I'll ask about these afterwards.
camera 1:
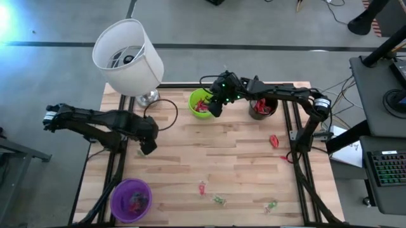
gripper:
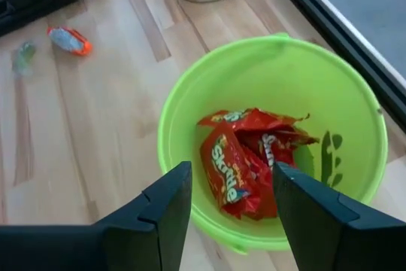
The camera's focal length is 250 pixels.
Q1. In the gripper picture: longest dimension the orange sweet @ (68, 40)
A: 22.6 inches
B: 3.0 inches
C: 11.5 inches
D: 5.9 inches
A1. B

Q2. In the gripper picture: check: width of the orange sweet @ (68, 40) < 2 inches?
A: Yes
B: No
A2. A

